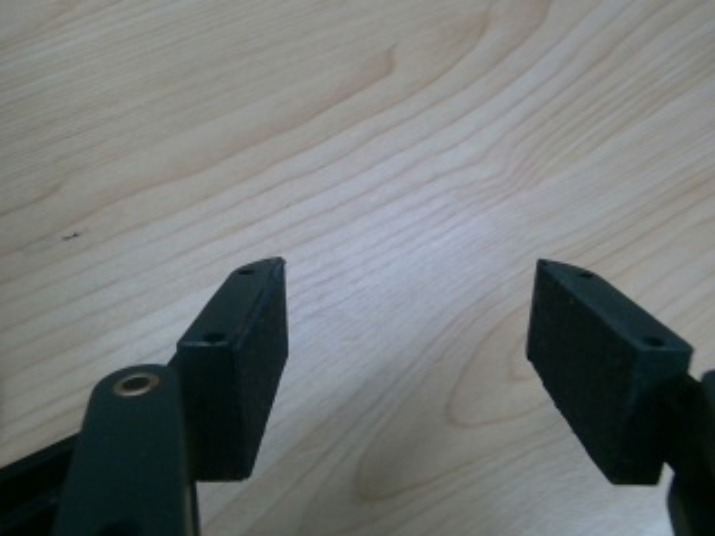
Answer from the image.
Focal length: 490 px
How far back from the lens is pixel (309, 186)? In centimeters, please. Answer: 16.1 centimeters
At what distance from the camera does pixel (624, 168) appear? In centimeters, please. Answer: 17.1 centimeters
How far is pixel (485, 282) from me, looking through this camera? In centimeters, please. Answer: 14.6 centimeters
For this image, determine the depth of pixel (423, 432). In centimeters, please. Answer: 12.4 centimeters
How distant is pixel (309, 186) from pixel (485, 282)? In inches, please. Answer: 2.5 inches
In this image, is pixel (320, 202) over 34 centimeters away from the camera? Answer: no
